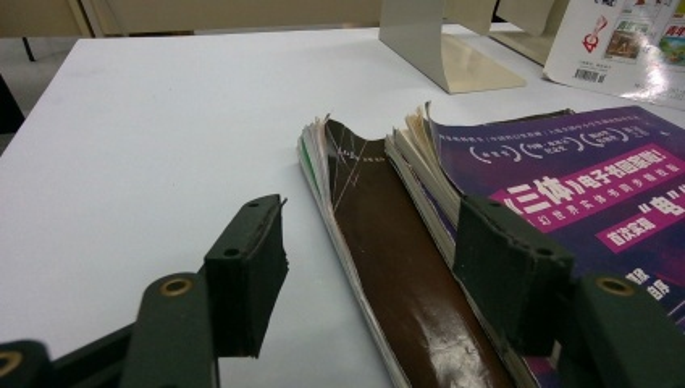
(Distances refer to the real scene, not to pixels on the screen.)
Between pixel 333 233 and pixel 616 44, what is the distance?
319 mm

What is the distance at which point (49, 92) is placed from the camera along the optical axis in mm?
247

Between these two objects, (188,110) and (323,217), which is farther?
(188,110)

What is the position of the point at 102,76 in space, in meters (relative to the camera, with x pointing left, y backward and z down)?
(0.185, -0.269, -0.091)

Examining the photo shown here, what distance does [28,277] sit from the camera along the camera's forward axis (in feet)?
0.45

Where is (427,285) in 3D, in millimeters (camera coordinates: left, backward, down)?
(-34, -138, 36)

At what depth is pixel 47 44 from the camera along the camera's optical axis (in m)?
1.99

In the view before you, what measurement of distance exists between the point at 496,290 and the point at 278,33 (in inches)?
14.01

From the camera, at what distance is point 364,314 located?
0.412 ft

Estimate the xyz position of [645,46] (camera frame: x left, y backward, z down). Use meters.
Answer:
(-0.257, -0.295, -0.126)

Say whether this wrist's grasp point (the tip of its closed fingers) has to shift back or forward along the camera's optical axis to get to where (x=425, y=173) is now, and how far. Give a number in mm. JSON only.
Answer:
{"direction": "forward", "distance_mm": 48}

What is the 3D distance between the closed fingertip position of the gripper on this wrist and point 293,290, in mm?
49

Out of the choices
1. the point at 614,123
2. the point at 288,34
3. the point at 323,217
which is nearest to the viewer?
the point at 323,217

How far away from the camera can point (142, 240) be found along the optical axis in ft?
0.50

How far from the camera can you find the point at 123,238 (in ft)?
0.50

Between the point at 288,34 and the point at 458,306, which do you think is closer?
the point at 458,306

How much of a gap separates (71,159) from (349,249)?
0.17 metres

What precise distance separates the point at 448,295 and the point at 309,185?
9.0 centimetres

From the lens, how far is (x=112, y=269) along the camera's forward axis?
141 mm

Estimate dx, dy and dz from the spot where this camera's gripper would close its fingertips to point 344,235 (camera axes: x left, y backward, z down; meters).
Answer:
(0.008, -0.034, 0.010)

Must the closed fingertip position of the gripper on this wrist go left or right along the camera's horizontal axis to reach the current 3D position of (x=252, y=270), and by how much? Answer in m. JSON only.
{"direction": "left", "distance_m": 0.028}

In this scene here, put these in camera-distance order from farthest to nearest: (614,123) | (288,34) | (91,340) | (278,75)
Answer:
(288,34)
(278,75)
(614,123)
(91,340)

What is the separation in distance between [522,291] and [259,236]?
0.06 metres

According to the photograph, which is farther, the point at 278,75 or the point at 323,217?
the point at 278,75

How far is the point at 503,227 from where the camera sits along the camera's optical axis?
80 mm

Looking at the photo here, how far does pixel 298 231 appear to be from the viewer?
0.532 ft

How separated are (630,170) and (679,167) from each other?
2.9 centimetres
